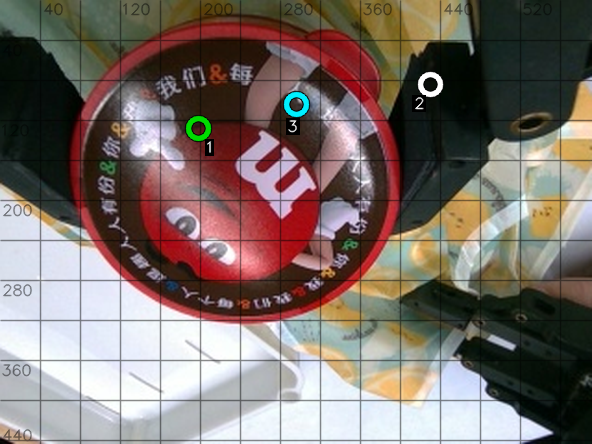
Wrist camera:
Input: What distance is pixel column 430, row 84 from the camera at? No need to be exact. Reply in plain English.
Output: The z-distance from the camera to pixel column 430, row 84 is 0.07m.
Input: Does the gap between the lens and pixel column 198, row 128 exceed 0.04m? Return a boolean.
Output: true
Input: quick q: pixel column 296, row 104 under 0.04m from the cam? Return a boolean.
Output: false
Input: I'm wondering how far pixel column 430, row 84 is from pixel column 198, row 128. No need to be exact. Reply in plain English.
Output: Pixel column 198, row 128 and pixel column 430, row 84 are 0.04m apart.
